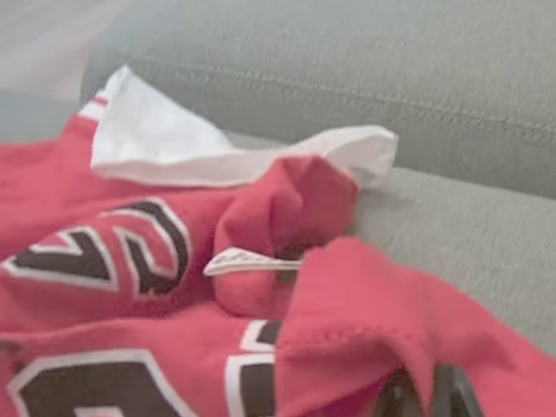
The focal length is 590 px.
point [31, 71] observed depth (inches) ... 54.6
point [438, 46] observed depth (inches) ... 18.6
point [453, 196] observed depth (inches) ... 10.9
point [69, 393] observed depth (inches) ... 5.0
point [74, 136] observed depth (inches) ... 11.4
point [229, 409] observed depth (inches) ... 4.5
